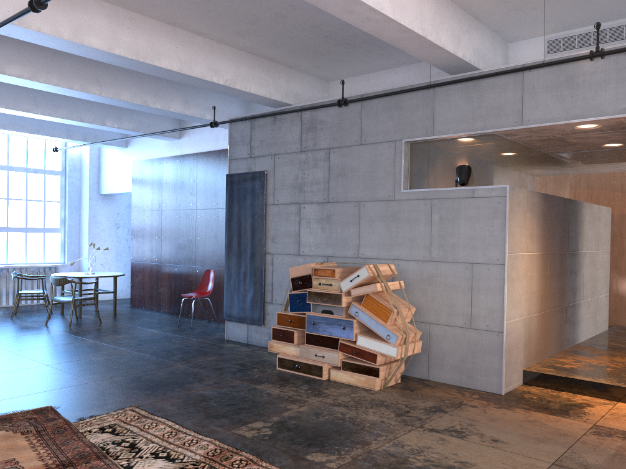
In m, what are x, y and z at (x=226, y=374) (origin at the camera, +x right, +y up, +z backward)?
(-0.98, -1.59, -6.26)

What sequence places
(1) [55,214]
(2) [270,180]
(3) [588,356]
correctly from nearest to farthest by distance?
1. (3) [588,356]
2. (2) [270,180]
3. (1) [55,214]

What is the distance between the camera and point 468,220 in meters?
5.82

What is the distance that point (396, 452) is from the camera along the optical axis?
4.01m

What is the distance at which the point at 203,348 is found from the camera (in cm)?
775

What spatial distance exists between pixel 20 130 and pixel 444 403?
946 cm

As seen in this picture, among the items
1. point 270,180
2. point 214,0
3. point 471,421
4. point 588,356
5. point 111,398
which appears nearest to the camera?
point 471,421

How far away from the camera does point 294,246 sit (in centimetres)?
750

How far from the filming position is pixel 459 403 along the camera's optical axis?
5225 mm

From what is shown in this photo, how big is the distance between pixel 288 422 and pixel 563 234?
439 cm

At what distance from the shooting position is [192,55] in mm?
6637

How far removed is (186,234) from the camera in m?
10.8

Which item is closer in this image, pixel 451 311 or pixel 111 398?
pixel 111 398

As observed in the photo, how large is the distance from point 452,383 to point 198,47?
4.88 metres

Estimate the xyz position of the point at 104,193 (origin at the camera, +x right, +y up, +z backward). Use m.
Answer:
(-4.81, 0.94, -12.97)

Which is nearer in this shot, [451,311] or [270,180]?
[451,311]

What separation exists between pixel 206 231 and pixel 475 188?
19.5 ft

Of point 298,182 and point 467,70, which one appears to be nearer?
point 467,70

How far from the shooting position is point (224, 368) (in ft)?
21.5

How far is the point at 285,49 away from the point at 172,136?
452 cm

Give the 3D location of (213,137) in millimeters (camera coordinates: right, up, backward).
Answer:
(-1840, 1793, -10350)

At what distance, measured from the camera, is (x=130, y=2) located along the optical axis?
5826 millimetres

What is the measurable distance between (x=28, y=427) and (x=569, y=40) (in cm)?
670
